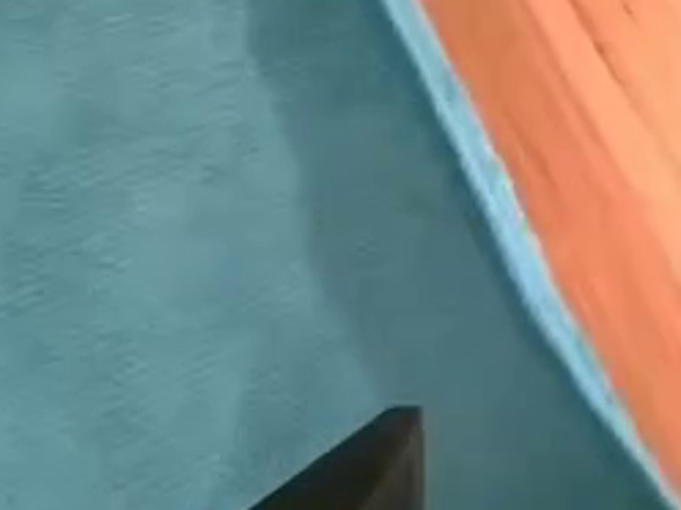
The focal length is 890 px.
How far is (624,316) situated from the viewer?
0.600ft

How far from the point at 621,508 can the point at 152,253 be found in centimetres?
10.4

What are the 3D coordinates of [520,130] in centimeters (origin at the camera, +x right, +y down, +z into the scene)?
(4.0, -2.7, 19.3)

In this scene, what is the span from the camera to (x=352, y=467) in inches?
3.38

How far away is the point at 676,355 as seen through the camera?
182 mm

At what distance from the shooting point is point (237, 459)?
0.539ft

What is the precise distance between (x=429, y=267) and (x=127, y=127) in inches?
2.52

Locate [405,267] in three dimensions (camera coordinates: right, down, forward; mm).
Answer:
(14, 3, 180)

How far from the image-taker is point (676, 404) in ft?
0.59

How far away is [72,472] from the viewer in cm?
16.0

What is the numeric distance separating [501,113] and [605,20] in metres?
0.04

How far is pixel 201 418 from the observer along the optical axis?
6.53 inches

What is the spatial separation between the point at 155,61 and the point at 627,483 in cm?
12.6

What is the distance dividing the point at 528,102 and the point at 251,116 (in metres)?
0.06

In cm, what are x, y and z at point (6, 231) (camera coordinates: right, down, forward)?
(-5.8, -0.4, 17.1)

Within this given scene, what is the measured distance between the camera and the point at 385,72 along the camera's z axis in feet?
0.63

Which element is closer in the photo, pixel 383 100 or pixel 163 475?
pixel 163 475

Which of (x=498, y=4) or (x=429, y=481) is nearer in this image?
(x=429, y=481)

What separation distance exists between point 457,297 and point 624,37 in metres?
0.08

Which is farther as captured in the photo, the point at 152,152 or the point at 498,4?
the point at 498,4

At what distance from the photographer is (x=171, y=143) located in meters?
0.18
